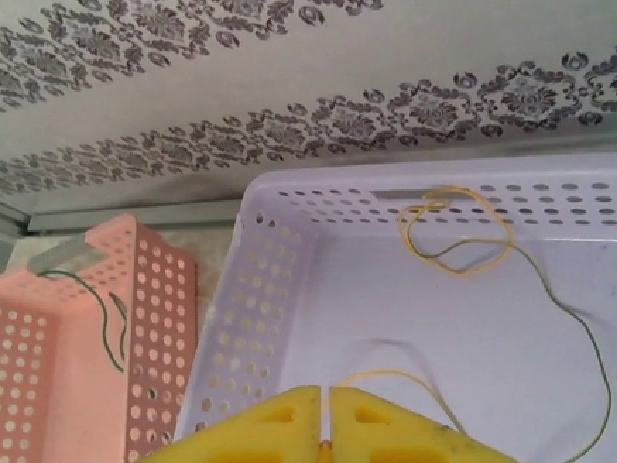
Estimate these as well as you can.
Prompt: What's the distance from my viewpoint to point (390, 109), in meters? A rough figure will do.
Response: approx. 0.36 meters

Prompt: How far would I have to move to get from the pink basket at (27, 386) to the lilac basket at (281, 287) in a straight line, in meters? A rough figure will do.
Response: approx. 0.30 meters

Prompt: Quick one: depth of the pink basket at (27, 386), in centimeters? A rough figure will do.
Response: approx. 55 centimeters

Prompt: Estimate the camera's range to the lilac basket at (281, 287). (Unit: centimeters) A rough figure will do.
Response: approx. 42 centimeters

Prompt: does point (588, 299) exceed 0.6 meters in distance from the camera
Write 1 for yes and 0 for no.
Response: 0

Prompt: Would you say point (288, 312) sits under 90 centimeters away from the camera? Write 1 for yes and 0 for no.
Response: 1

